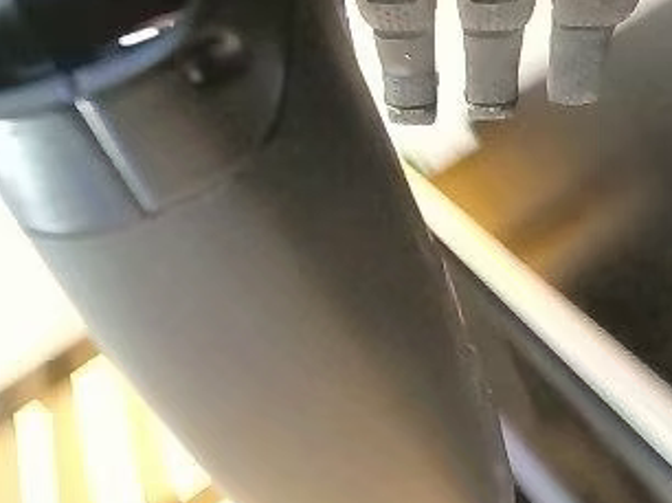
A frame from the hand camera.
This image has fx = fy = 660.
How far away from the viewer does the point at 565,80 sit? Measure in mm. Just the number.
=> 151
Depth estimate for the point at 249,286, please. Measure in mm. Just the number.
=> 66
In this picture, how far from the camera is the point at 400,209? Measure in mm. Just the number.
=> 76
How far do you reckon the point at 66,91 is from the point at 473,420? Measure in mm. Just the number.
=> 69
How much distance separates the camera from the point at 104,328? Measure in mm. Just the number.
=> 76
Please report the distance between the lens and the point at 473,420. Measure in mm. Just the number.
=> 96
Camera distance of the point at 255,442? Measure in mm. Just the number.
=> 82
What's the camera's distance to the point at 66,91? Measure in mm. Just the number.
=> 56
